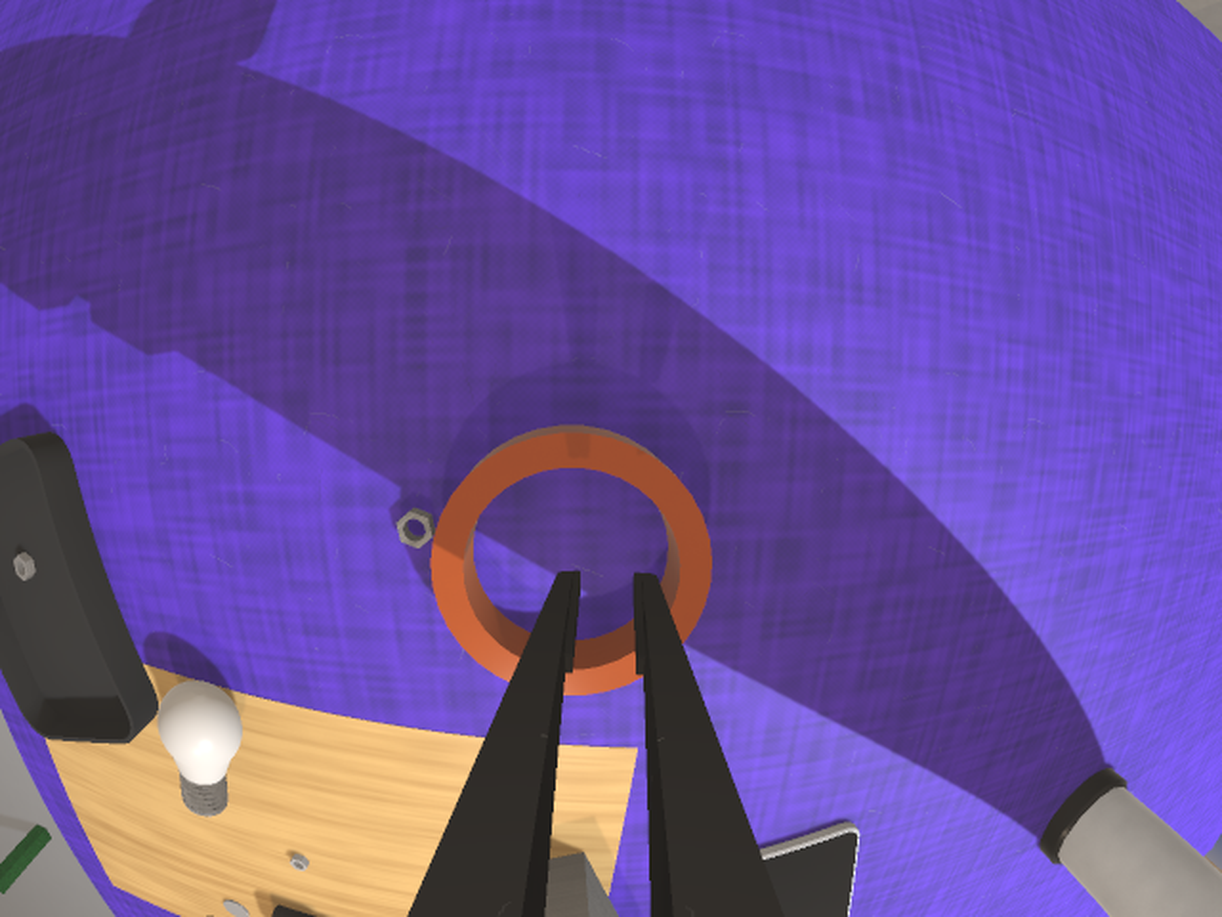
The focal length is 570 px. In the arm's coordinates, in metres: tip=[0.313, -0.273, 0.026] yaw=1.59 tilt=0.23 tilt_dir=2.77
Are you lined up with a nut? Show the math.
Nut: at (409, 535)
Spot straight below the gripper: (594, 523)
Error right in the image ≈ -0.071 m
Error up in the image ≈ -0.005 m
Image right, in the arm's axes = (cos(yaw), sin(yaw)) = (cos(1.59), sin(1.59)) = (-0.019, 1.000)
Image up, in the arm's axes = (-sin(yaw), cos(yaw)) = (-1.000, -0.019)
Move = error right × image right + error up × image up = -0.071 × (-0.019, 1.000) + (-0.005) × (-1.000, -0.019) = (0.006, -0.071) m
Target = tip + move = (0.313, -0.273) + (0.006, -0.071) = (0.319, -0.344) m
Distance to move = √(0.006² + (-0.071)²) = 0.071 m
Lined up (within 0.02 m)? 0.071 ≥ 0.02, so no
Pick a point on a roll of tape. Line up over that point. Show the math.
Roll of tape: at (550, 451)
Spot straight below the gripper: (594, 523)
Error right in the image ≈ -0.016 m
Error up in the image ≈ 0.031 m
Image right, in the arm's axes = (cos(yaw), sin(yaw)) = (cos(1.59), sin(1.59)) = (-0.019, 1.000)
Image up, in the arm's axes = (-sin(yaw), cos(yaw)) = (-1.000, -0.019)
Move = error right × image right + error up × image up = -0.016 × (-0.019, 1.000) + 0.031 × (-1.000, -0.019) = (-0.031, -0.017) m
Target = tip + move = (0.313, -0.273) + (-0.031, -0.017) = (0.282, -0.290) m
Distance to move = √((-0.031)² + (-0.017)²) = 0.035 m
Lined up before moving (within 0.02 m)? 0.035 ≥ 0.02, so no
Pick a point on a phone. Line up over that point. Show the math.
Phone: at (816, 872)
Spot straight below the gripper: (594, 523)
Error right in the image ≈ 0.129 m
Error up in the image ≈ -0.214 m
Image right, in the arm's axes = (cos(yaw), sin(yaw)) = (cos(1.59), sin(1.59)) = (-0.019, 1.000)
Image up, in the arm's axes = (-sin(yaw), cos(yaw)) = (-1.000, -0.019)
Move = error right × image right + error up × image up = 0.129 × (-0.019, 1.000) + (-0.214) × (-1.000, -0.019) = (0.212, 0.133) m
Target = tip + move = (0.313, -0.273) + (0.212, 0.133) = (0.525, -0.140) m
Distance to move = √(0.212² + 0.133²) = 0.250 m
Lined up before moving (within 0.02 m)? 0.250 ≥ 0.02, so no
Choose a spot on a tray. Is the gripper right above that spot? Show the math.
Tray: at (48, 612)
Spot straight below the gripper: (594, 523)
Error right in the image ≈ -0.302 m
Error up in the image ≈ -0.062 m
Image right, in the arm's axes = (cos(yaw), sin(yaw)) = (cos(1.59), sin(1.59)) = (-0.019, 1.000)
Image up, in the arm's axes = (-sin(yaw), cos(yaw)) = (-1.000, -0.019)
Move = error right × image right + error up × image up = -0.302 × (-0.019, 1.000) + (-0.062) × (-1.000, -0.019) = (0.068, -0.301) m
Target = tip + move = (0.313, -0.273) + (0.068, -0.301) = (0.381, -0.574) m
Distance to move = √(0.068² + (-0.301)²) = 0.309 m
Lined up (within 0.02 m)? 0.309 ≥ 0.02, so no
